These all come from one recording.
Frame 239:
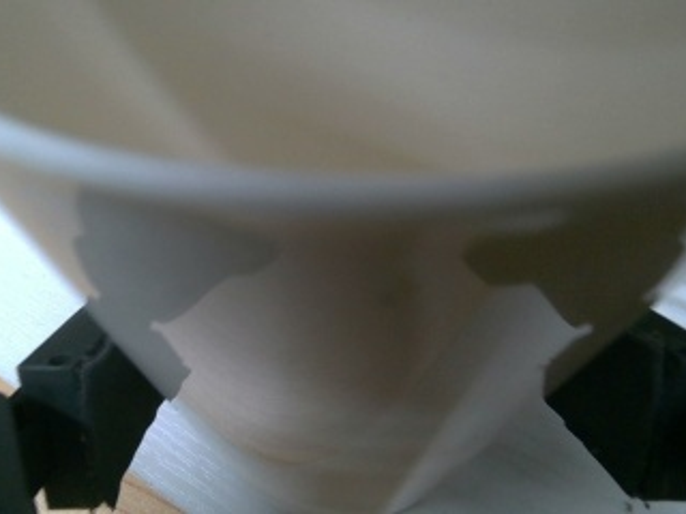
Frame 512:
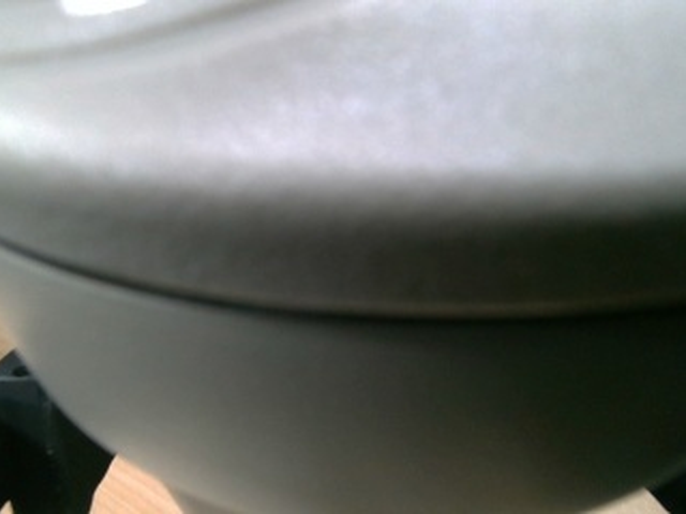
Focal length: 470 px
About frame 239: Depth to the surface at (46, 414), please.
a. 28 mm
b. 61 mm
b
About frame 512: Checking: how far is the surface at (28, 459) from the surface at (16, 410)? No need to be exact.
8 mm
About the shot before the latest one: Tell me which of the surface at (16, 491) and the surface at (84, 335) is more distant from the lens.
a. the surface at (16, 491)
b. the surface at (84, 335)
b
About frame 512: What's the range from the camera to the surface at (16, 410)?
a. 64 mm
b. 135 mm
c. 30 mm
a
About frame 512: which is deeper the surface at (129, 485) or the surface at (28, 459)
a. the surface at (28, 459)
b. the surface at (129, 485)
b
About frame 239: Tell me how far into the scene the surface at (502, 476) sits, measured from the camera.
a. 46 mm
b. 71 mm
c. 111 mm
c
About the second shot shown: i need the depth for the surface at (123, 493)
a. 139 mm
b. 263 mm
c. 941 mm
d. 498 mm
b
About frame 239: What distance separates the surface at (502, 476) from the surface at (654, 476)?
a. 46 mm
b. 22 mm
a
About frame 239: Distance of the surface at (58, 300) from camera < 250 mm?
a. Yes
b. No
a
